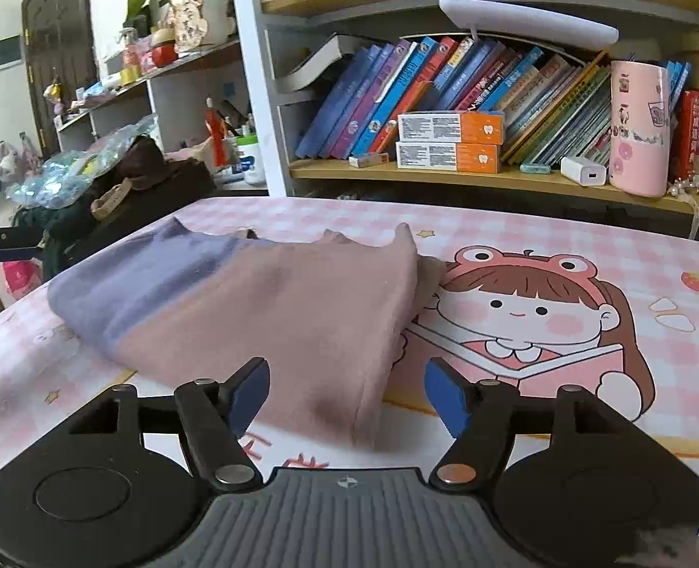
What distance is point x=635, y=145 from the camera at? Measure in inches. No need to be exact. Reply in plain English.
Approximately 13 in.
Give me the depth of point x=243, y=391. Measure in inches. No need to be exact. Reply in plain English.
4 in, roughly.
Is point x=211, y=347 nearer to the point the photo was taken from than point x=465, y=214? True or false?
true
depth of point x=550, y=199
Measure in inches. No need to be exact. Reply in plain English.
It's roughly 18 in from the lens.
